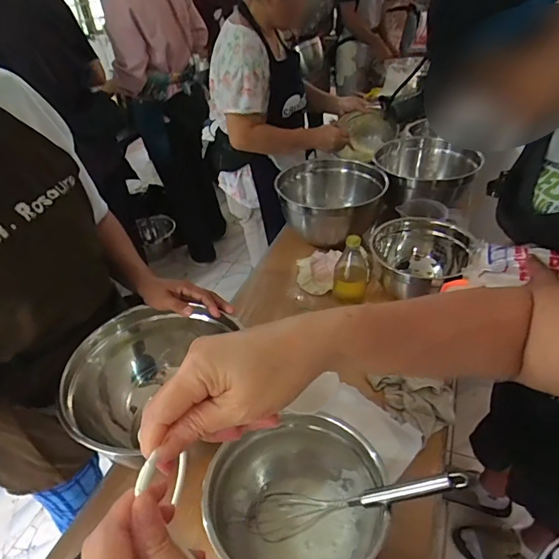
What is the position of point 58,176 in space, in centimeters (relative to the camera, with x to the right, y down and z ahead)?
(-31.0, -14.5, 58.8)

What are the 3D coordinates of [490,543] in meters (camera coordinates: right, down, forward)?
(0.547, 0.683, 1.088)

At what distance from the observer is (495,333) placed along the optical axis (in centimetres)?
30.4

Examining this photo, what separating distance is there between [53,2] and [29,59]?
0.180 meters

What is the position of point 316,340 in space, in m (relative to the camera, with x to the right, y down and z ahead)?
(0.023, 0.038, 0.261)

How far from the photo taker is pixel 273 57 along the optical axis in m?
1.209

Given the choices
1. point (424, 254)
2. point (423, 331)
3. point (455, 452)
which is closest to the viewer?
point (423, 331)

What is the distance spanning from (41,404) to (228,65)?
0.908 meters

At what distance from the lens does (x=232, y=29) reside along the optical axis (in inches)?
42.41

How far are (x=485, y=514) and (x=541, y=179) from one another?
0.991 meters

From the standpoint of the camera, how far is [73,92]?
1.344 metres

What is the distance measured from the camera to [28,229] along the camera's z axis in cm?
54.4

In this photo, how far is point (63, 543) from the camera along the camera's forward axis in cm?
59.0

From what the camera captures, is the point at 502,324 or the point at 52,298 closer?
the point at 502,324

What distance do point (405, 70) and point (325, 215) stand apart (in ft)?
4.846

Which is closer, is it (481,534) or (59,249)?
(59,249)

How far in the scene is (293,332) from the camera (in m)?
0.258

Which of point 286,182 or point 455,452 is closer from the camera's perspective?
point 286,182

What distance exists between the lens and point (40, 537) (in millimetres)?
1239

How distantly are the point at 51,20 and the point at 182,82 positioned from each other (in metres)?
0.517

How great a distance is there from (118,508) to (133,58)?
5.380 ft

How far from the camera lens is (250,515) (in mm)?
544

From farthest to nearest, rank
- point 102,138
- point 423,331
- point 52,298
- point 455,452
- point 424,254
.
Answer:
point 102,138 → point 455,452 → point 424,254 → point 52,298 → point 423,331
